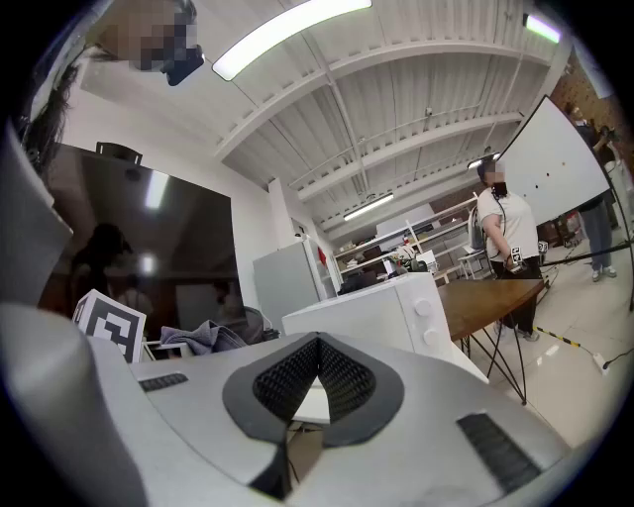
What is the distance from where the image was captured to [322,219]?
3.925m

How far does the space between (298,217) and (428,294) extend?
2.145 metres

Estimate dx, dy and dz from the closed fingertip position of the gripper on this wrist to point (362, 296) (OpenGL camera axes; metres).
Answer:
(0.116, -0.056, -0.256)

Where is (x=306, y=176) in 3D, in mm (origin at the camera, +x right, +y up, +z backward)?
(-207, 1302, -2345)

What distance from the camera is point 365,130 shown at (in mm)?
1709

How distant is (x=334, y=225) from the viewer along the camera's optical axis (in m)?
4.011

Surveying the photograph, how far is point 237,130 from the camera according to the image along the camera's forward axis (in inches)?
45.88

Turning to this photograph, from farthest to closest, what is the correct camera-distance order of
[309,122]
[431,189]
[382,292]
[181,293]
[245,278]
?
[431,189] → [309,122] → [245,278] → [181,293] → [382,292]

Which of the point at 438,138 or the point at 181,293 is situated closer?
the point at 181,293

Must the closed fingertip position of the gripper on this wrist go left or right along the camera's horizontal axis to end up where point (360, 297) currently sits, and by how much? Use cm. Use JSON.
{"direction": "right", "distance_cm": 11.2}

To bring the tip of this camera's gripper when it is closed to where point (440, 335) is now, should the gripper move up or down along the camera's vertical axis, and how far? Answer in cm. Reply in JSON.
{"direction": "down", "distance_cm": 13.9}

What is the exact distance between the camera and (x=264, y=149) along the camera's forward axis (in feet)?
5.327

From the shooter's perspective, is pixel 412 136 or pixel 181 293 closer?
pixel 181 293

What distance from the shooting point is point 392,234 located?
3253mm

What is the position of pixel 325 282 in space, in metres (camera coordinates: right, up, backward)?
(0.051, -0.227, -1.153)

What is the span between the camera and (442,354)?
0.256m

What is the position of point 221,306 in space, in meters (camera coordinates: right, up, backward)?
(-0.405, -0.219, -0.537)

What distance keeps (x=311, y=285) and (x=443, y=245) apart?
505.9 centimetres

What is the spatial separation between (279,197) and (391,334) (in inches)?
84.20

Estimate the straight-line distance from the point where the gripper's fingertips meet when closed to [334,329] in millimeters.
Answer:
312

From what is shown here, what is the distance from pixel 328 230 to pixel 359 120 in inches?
115.75

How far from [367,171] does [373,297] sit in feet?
9.666

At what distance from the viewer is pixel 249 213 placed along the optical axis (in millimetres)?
1551

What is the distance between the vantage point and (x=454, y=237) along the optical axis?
3.870 m

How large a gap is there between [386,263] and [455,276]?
3023mm

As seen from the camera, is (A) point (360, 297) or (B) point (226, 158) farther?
(B) point (226, 158)

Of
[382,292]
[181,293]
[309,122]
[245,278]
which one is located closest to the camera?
[382,292]
